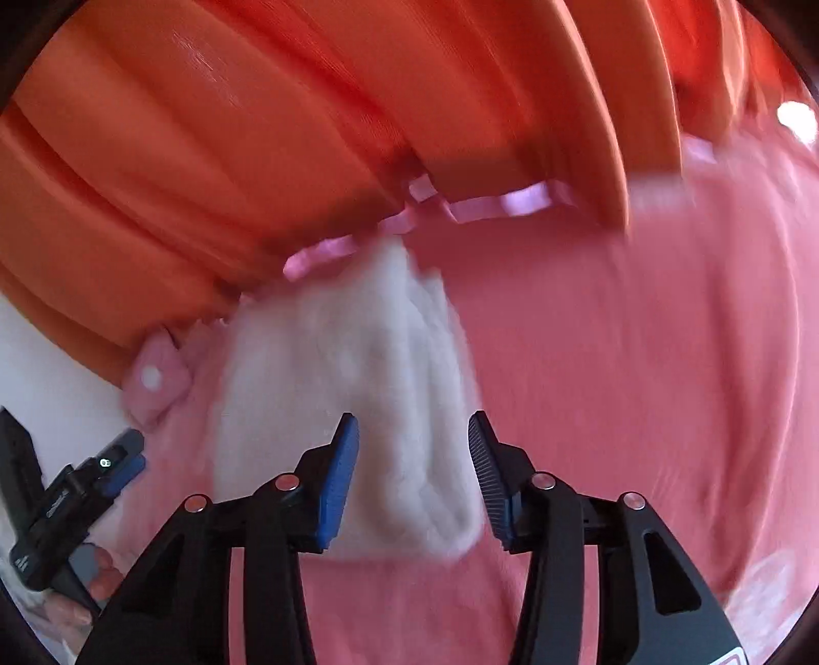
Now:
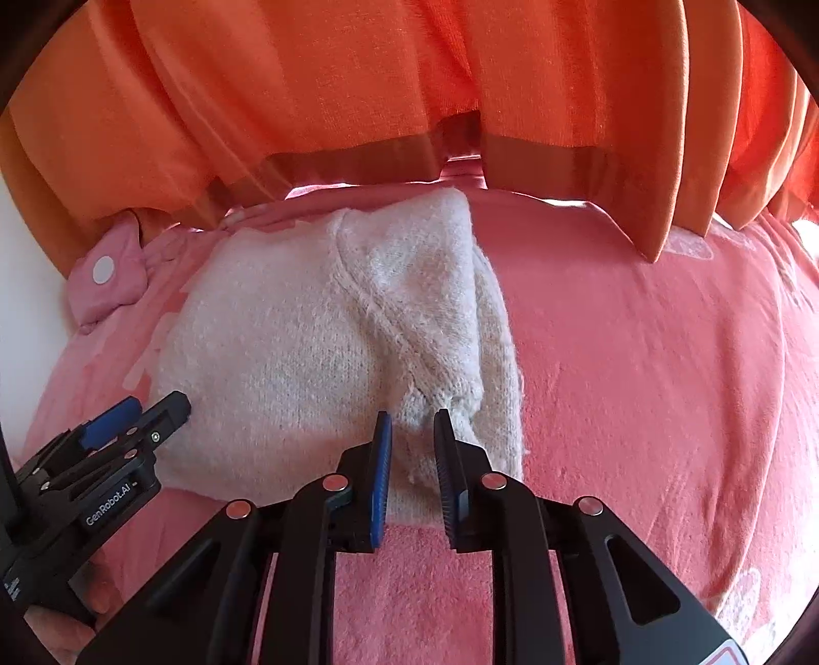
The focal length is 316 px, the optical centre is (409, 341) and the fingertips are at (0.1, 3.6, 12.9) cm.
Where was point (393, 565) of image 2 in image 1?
[402, 579]
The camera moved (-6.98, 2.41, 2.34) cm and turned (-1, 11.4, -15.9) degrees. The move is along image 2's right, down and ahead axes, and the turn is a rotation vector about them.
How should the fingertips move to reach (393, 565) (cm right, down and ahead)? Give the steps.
Match in image 1: (402, 579)
Lens distortion: too large to triangulate
Estimated depth ≈ 13.2 cm
Right of the camera ≈ -0.8 cm
Down from the camera ≈ 11.5 cm
From the fingertips = (right, down, depth) − fingertips = (-0.8, 11.5, 13.2) − (0.1, 3.6, 12.9) = (-0.9, 7.9, 0.3) cm
Between the fingers? no
